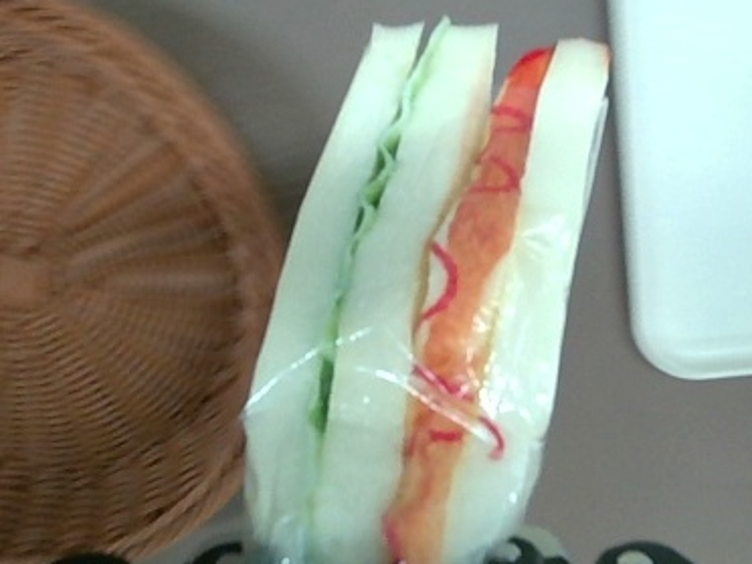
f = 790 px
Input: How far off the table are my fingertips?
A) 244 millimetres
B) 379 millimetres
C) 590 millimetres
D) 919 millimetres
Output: A) 244 millimetres
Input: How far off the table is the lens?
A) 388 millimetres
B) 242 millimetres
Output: A) 388 millimetres
